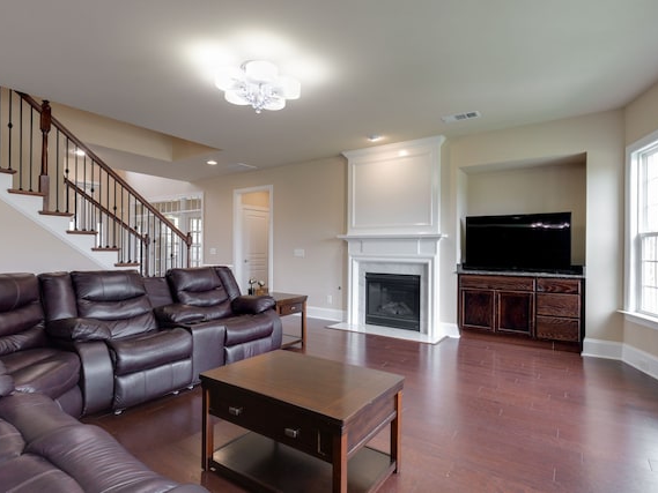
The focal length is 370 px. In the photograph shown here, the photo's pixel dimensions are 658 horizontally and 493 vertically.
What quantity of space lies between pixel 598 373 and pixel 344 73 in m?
3.74

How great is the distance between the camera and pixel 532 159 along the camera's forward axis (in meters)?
4.54

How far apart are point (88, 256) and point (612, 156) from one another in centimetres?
607

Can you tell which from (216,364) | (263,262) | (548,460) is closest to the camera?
(548,460)

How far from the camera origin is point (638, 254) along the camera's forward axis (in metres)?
3.79

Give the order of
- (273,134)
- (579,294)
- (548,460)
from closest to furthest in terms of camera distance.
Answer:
(548,460) < (579,294) < (273,134)

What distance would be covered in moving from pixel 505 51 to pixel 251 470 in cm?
334

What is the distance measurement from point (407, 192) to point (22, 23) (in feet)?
13.9

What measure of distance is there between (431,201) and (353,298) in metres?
1.91

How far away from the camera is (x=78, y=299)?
3.07 meters

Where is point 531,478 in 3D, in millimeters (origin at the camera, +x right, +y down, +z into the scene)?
(1073, 1232, 1935)

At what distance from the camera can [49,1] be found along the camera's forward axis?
2.36 metres

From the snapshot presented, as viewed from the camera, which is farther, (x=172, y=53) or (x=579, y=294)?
(x=579, y=294)

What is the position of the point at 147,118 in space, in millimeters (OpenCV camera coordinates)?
(-2134, -1511, 4414)

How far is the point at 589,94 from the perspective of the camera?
357 cm

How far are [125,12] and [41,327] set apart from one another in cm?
233

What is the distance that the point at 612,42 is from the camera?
2.68 meters

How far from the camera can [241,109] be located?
4.13 m

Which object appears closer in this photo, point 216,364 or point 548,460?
point 548,460

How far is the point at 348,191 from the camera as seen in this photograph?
5826mm

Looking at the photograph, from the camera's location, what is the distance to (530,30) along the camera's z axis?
256 centimetres

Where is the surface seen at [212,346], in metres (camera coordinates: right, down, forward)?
(-1.03, 0.89, 3.29)
